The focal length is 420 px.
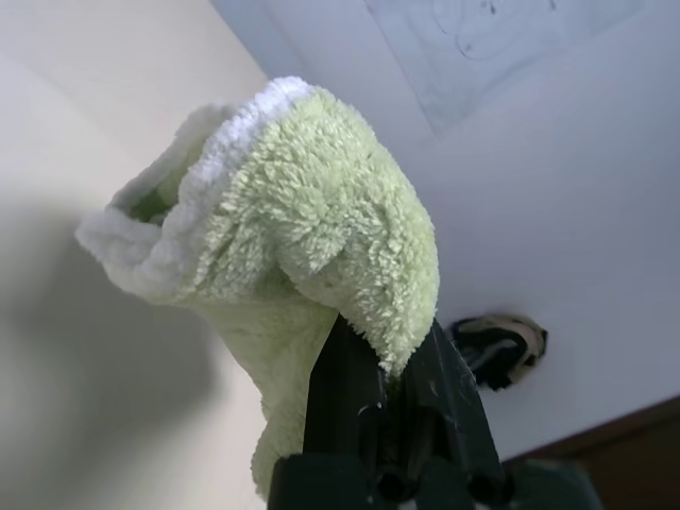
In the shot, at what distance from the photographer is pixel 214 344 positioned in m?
0.307

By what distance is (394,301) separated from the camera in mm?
87

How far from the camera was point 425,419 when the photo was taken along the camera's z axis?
7.6cm

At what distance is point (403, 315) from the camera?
8.7 cm

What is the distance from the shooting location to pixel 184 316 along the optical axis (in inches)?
11.53

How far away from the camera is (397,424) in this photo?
82mm

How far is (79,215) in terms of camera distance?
0.254 metres
